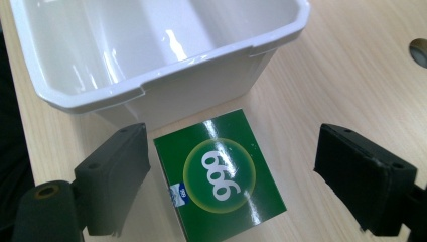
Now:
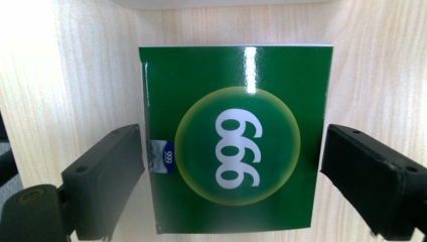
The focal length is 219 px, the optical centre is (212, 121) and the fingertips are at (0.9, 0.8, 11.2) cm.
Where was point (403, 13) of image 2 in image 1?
[285, 86]
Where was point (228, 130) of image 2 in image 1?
[210, 164]
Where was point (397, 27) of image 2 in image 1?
[286, 93]
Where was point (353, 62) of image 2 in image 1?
[275, 117]
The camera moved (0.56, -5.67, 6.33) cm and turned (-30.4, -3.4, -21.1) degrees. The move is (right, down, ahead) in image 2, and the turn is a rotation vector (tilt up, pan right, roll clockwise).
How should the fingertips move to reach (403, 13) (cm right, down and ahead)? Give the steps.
Match in image 1: (285, 86)
Lens distortion: small
Without the rotation = (285, 86) rotated by (30.4, 3.4, 21.1) degrees = (353, -15)
Shift in x = 353 − 403 = -50 px
Pixels from centre = 353 − 212 = 141 px
Depth = (focal length × move right − pixels from centre × move ahead) / shift = (219 × 0.56 − 141 × 6.33) / (-50) = (122.64 − 892.53) / (-50) = -769.89 / (-50) = 15.4 cm
Right of the camera = (x − centre x) × depth / focal length = (403 − 212) × 15.4 / 219 = 13.4 cm
Down from the camera = (y − centre y) × depth / focal length = (13 − 121) × 15.4 / 219 = -7.6 cm
Offset = (right, down, depth) − fingertips = (13.4, -7.6, 15.4) − (0.9, 0.8, 11.2) = (12.5, -8.4, 4.2) cm
If I closed now, would that point be between the fingertips? no
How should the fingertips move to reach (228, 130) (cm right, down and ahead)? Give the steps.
Match in image 1: (210, 164)
Lens distortion: small
Without the rotation = (210, 164) rotated by (30.4, 3.4, 21.1) degrees = (229, 46)
Shift in y = 46 − 130 = -84 px
Pixels from centre = 46 − 121 = -75 px
Depth = (focal length × move down − pixels from centre × move ahead) / shift = (219 × (-5.67) − (-75) × 6.33) / (-84) = (-1241.73 − (-474.75)) / (-84) = -766.98 / (-84) = 9.1 cm
Right of the camera = (x − centre x) × depth / focal length = (228 − 212) × 9.1 / 219 = 0.7 cm
Down from the camera = (y − centre y) × depth / focal length = (130 − 121) × 9.1 / 219 = 0.4 cm
Offset = (right, down, depth) − fingertips = (0.7, 0.4, 9.1) − (0.9, 0.8, 11.2) = (-0.2, -0.4, -2.1) cm
If I closed now, would that point be between the fingertips? maybe
